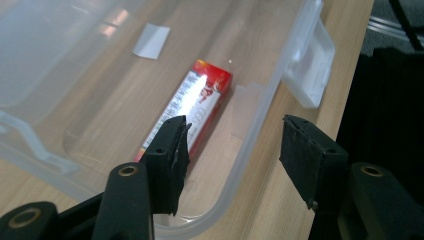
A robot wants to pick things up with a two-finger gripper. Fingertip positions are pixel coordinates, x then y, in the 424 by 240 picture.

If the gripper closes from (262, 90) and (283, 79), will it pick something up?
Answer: No

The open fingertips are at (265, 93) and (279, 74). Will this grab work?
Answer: No

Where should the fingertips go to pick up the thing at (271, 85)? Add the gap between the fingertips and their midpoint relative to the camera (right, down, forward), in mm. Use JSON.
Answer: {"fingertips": [[260, 81], [286, 89]], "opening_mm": 30, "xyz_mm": [69, -40, 246]}

